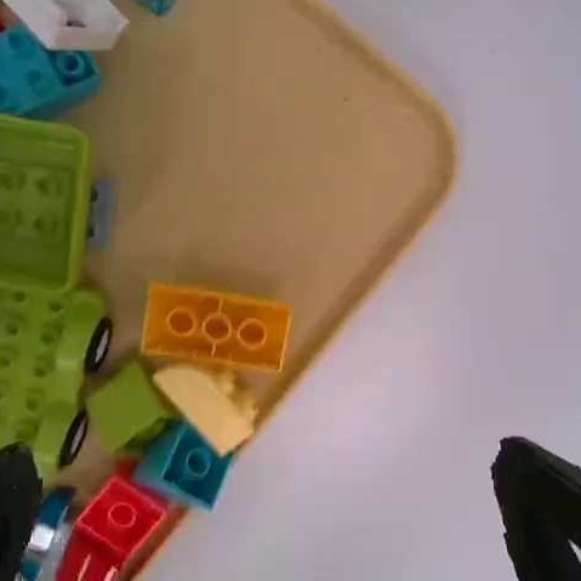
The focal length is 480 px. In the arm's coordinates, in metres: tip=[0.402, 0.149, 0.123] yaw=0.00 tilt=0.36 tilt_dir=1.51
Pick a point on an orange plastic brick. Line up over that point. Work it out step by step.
Orange plastic brick: at (217, 328)
Going straight down, the gripper lands at: (261, 344)
Error right in the image: about -0.020 m
Error up in the image: about 0.008 m
Image right, in the arm's axes = (cos(yaw), sin(yaw)) = (cos(0.00), sin(0.00)) = (1.000, 0.000)
Image up, in the arm's axes = (-sin(yaw), cos(yaw)) = (0.000, 1.000)
Move = error right * image right + error up * image up = -0.020 * (1.000, 0.000) + 0.008 * (0.000, 1.000) = (-0.020, 0.008) m
New position = tip + move = (0.402, 0.149) + (-0.020, 0.008) = (0.382, 0.157) m
Distance to move = sqrt((-0.020)^2 + 0.008^2) = 0.022 m
Lined up before moving (within 0.02 m)? 0.022 >= 0.02, so no
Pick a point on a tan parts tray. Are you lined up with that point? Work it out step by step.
Tan parts tray: at (353, 70)
Going straight down, the gripper lands at: (261, 344)
Error right in the image: about 0.045 m
Error up in the image: about 0.127 m
Image right, in the arm's axes = (cos(yaw), sin(yaw)) = (cos(0.00), sin(0.00)) = (1.000, 0.000)
Image up, in the arm's axes = (-sin(yaw), cos(yaw)) = (0.000, 1.000)
Move = error right * image right + error up * image up = 0.045 * (1.000, 0.000) + 0.127 * (0.000, 1.000) = (0.045, 0.127) m
New position = tip + move = (0.402, 0.149) + (0.045, 0.127) = (0.447, 0.276) m
Distance to move = sqrt(0.045^2 + 0.127^2) = 0.135 m
Lined up (within 0.02 m)? 0.135 >= 0.02, so no
